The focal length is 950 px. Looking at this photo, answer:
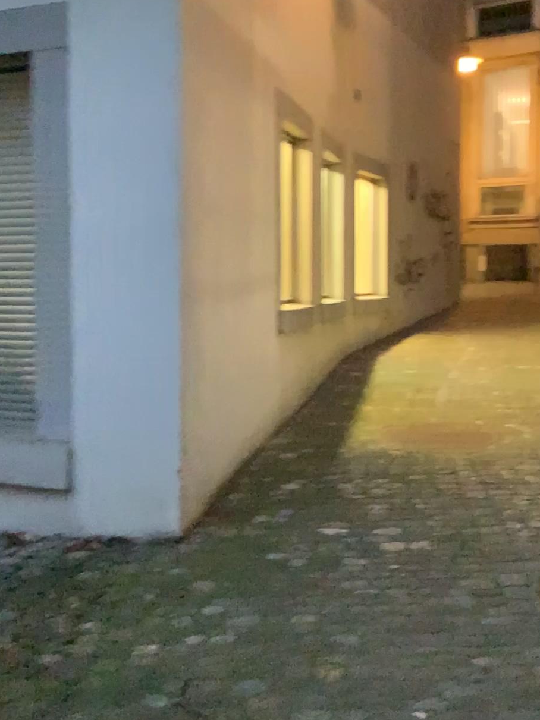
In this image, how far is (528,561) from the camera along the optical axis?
11.4ft

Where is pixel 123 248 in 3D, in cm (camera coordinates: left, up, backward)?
(61, 46, -392)

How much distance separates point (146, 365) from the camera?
154 inches

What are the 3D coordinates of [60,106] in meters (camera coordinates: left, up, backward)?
(0.90, 1.09, -4.05)

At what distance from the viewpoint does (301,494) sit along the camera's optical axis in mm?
4426

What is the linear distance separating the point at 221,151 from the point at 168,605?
2.16 m

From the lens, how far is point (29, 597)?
11.5 ft

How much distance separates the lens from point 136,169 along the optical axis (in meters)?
3.86

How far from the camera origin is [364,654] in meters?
2.89

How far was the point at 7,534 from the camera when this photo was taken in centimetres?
426

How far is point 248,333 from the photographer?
4762 mm

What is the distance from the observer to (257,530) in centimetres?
399

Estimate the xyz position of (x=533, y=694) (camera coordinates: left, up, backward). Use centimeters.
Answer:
(-72, -91, -263)

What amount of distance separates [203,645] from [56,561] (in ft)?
3.44
